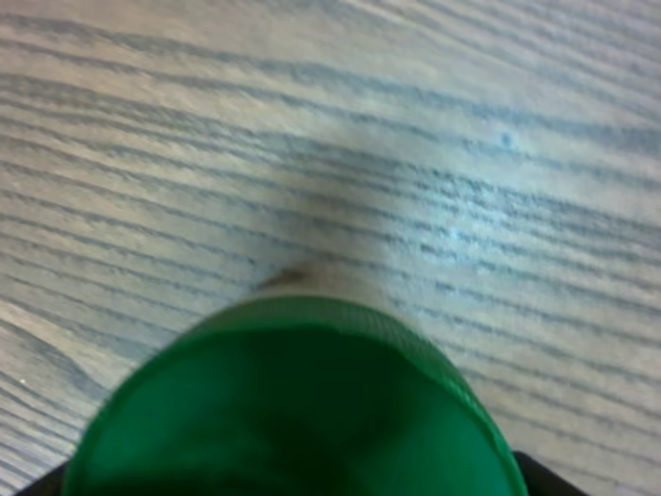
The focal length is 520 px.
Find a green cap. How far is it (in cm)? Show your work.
Location: (293, 453)
Edges: (85, 436), (500, 436)
Size in the image = 500 - 85 = 415 px
Real size: about 5.4 cm
Distance = focal length * real size / size in the image = 520 * 5.4 / 415 = 6.8 cm
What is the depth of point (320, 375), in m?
0.07
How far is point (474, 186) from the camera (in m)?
0.15
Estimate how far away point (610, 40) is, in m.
0.14
